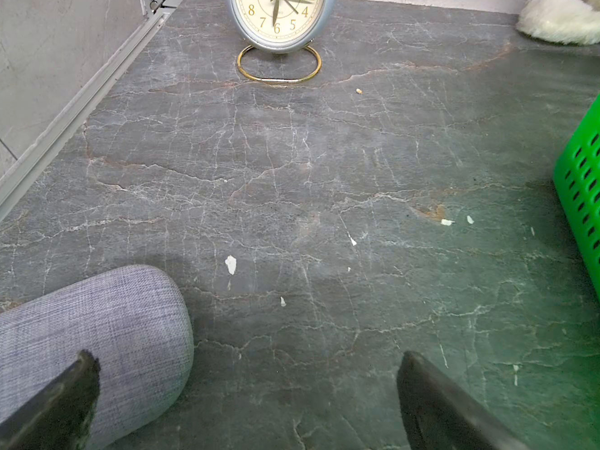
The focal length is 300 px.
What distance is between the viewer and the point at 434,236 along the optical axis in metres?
0.193

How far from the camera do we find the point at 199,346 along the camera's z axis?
0.475 feet

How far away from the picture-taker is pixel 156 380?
0.110 meters

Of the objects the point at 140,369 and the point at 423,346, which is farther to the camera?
the point at 423,346

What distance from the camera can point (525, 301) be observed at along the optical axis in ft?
0.586

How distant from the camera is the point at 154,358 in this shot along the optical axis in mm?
111

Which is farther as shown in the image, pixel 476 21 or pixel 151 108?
pixel 476 21

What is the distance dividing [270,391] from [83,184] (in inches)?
6.57

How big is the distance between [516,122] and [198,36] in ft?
0.929

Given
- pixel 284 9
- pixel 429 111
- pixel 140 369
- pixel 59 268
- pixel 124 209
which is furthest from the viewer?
pixel 429 111

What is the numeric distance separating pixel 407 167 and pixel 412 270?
72 mm

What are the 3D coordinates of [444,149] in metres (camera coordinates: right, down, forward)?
(0.098, -0.050, 0.231)

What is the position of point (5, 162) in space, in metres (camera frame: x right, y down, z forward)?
(-0.262, -0.051, 0.228)

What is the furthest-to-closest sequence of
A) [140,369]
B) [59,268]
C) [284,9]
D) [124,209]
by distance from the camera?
[284,9]
[124,209]
[59,268]
[140,369]

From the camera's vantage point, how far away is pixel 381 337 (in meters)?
0.160

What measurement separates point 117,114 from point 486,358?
0.906 ft

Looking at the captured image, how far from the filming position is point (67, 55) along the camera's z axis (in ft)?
0.887

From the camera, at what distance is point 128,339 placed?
0.111m

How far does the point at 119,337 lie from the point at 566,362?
197mm

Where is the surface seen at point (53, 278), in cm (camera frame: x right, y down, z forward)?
(-13.5, 2.8, 14.9)

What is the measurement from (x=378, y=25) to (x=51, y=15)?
1.063 ft

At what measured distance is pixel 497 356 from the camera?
0.533 ft

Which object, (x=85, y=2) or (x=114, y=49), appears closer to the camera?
(x=85, y=2)
